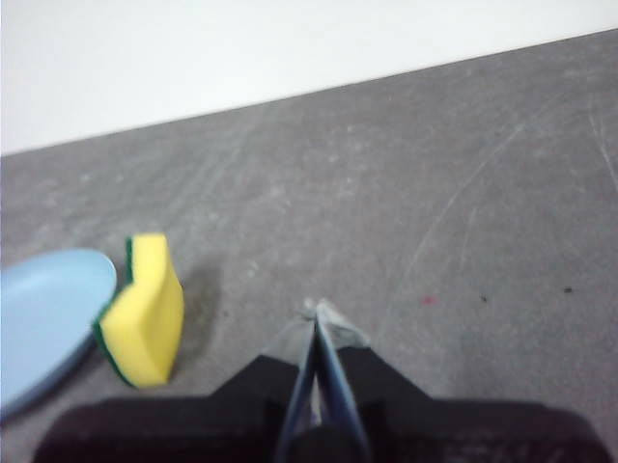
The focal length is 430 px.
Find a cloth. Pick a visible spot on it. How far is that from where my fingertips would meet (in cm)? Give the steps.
Where the fingertips would meet: at (316, 314), depth ≈ 13.4 cm
Cloth: at (146, 313), depth ≈ 28.5 cm
Forward = object depth - fingertip depth = 28.5 - 13.4 = 15.1 cm
Right of the fingertips ≈ -11.1 cm
Down from the fingertips ≈ 2.8 cm
Straight-line distance = sqrt(forward^2 + right^2 + down^2) = sqrt(15.1^2 + (-11.1)^2 + 2.8^2) = 18.9 cm
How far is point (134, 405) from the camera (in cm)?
5.6
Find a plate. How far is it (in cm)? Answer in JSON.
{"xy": [43, 319], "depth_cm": 39.3}
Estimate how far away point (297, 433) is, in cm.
8.3
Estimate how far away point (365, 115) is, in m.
0.620
